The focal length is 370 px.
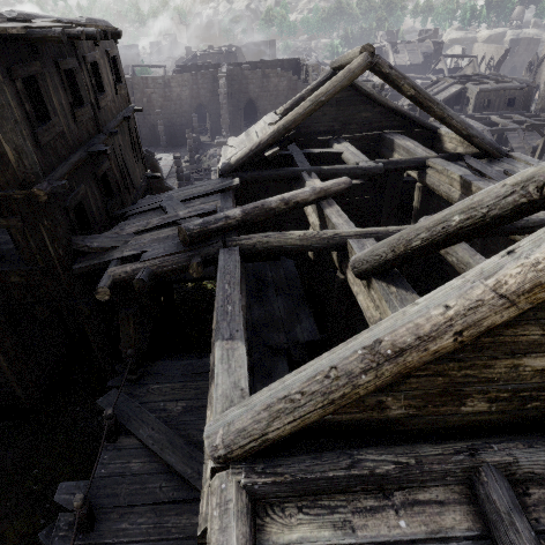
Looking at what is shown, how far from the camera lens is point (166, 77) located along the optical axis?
35977mm

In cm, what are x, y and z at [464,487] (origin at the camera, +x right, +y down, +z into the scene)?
(162, 184, 335)

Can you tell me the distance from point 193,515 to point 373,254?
196 inches

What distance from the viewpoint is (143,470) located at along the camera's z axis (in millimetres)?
6480

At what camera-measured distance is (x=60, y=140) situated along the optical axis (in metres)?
8.12

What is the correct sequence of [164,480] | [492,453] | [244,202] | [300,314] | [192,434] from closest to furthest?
[492,453], [164,480], [192,434], [300,314], [244,202]

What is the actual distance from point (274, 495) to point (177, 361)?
19.9 feet

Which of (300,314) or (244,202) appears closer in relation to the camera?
(300,314)

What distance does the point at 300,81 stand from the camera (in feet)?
125

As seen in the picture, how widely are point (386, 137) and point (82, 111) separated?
10.9m

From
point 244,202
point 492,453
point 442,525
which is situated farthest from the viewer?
point 244,202

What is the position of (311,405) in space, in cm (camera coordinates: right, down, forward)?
(30, 107, 304)

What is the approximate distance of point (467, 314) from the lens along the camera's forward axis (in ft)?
8.99

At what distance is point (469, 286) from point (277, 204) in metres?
5.73

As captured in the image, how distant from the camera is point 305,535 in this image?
9.97 ft

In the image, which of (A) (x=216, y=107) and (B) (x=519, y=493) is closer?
(B) (x=519, y=493)

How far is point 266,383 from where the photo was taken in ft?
26.9

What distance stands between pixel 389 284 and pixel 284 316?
181 inches

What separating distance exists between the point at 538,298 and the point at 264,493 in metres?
2.56

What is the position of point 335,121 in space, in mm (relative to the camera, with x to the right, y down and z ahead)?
(2541, -6234, 15382)

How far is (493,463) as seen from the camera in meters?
3.39

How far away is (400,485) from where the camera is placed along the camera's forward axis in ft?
10.8

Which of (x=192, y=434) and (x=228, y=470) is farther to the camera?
(x=192, y=434)
